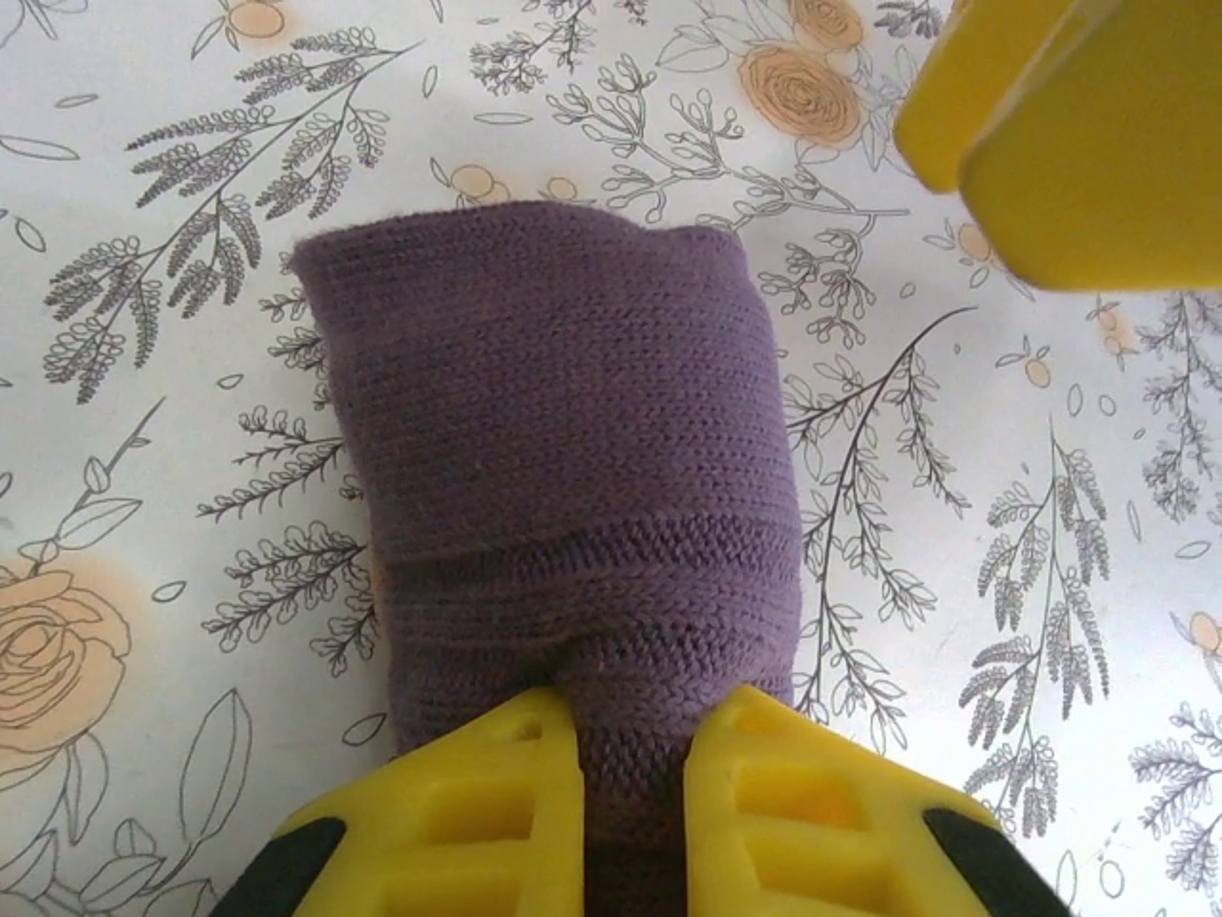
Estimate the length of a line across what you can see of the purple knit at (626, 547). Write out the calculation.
Actual size: about 5.5 cm
Edges: (383, 600), (797, 510)
Apparent size = sqrt((797 - 383)^2 + (600 - 510)^2) = 424 px
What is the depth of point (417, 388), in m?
0.091
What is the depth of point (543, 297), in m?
0.088
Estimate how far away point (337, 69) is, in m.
0.165
